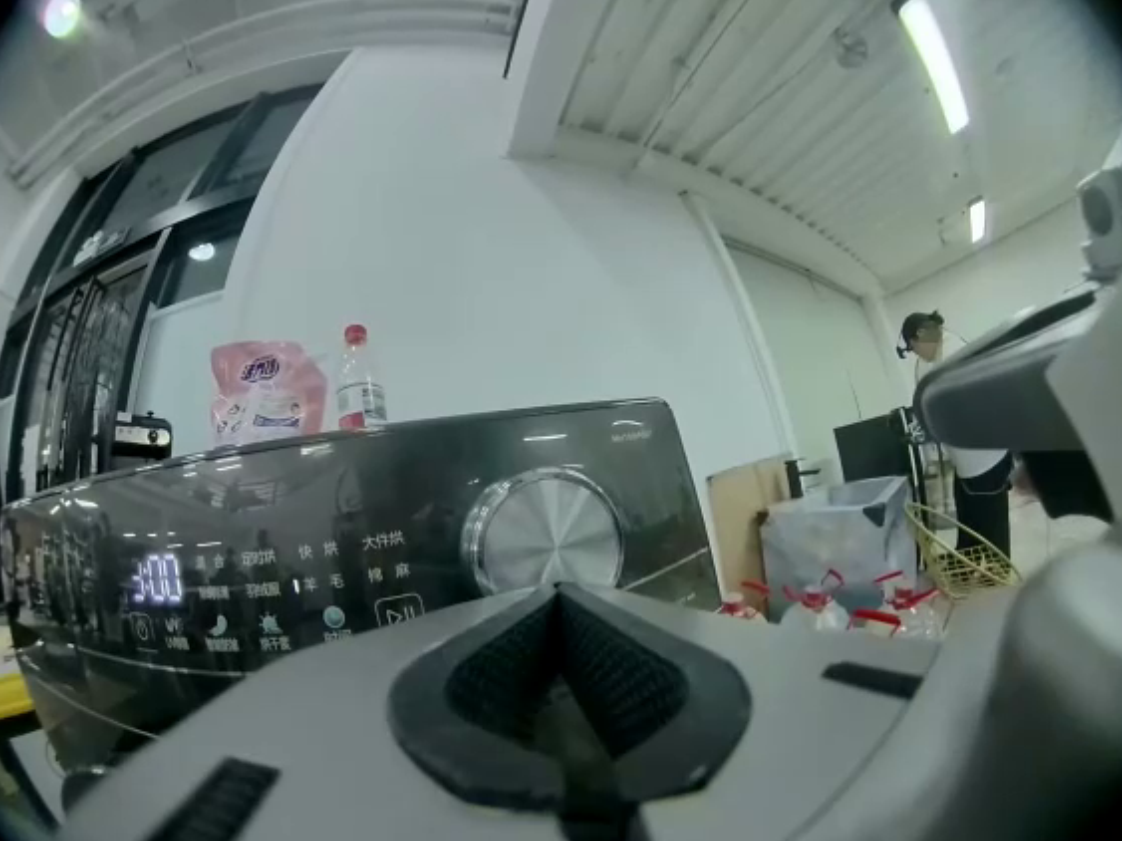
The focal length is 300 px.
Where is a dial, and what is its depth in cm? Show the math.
Location: (539, 527)
Opposite edges: (464, 534), (619, 524)
Apparent span = √((619 - 464)² + (534 - 524)²) = 155 px
Actual span ≈ 5.8 cm
Distance = focal length · actual span / apparent span = 300 · 5.8 / 155 = 11.2 cm
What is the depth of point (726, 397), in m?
1.27
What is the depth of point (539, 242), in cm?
112.0
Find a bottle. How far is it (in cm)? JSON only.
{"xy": [361, 403], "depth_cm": 34.0}
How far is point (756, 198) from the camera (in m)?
1.77
